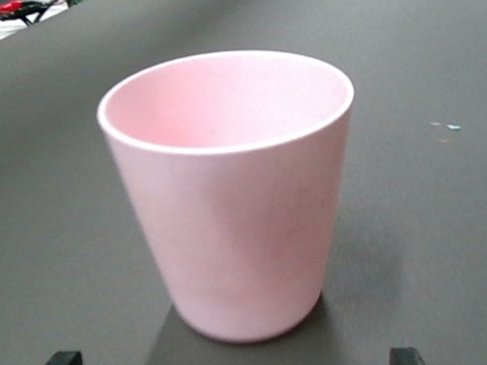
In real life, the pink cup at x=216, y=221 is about 10 cm long.
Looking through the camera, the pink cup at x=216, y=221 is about 14 cm away.
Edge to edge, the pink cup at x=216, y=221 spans 6 cm.
